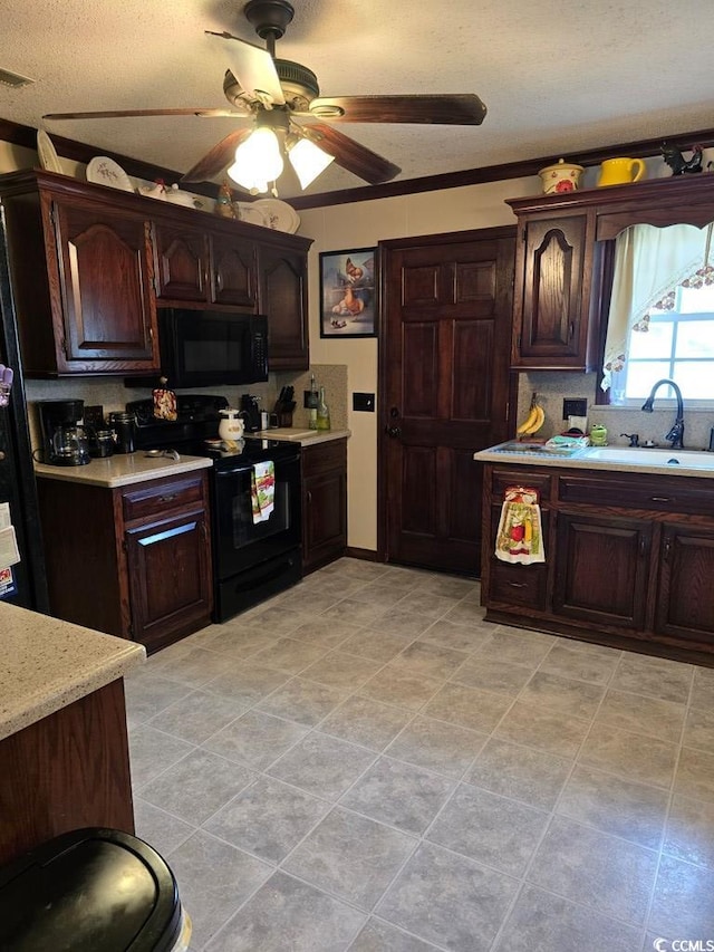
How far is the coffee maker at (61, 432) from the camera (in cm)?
289.8
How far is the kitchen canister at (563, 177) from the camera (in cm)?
312.5
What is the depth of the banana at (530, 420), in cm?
354.1
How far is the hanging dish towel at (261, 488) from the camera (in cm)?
345.1
